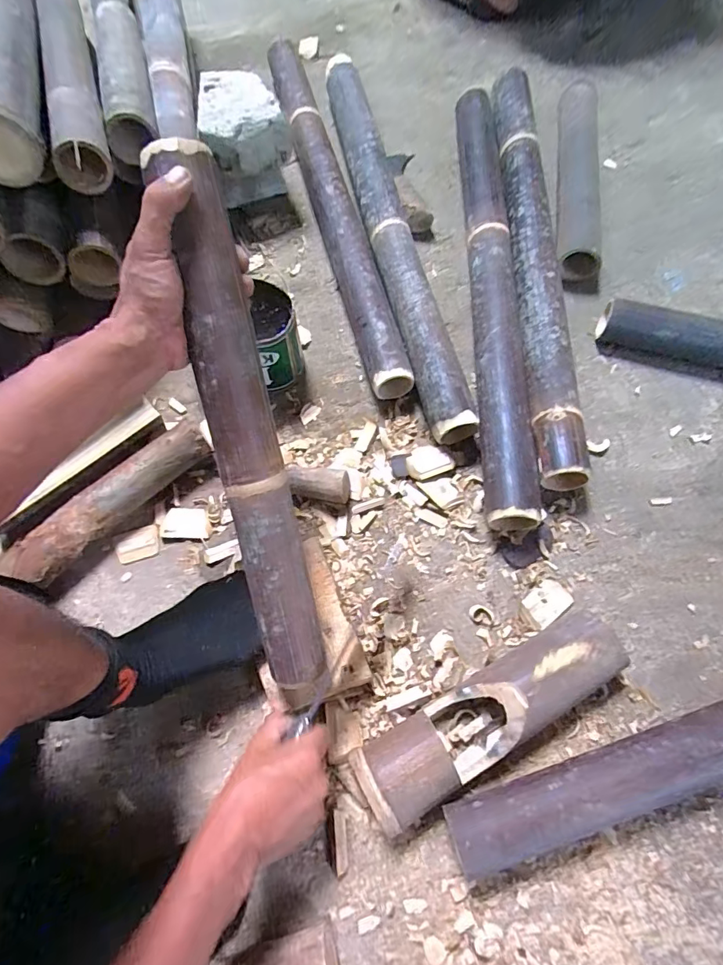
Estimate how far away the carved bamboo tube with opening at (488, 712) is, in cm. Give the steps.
Endpoints: (366, 802), (606, 625)
Real size ≈ 32.0 cm
Size in the image = √((606 − 366)² + (802 − 625)²) = 298 px
Focal length ≈ 460 px
Depth = focal length × real size / size in the image = 460 × 32.0 / 298 = 49.4 cm
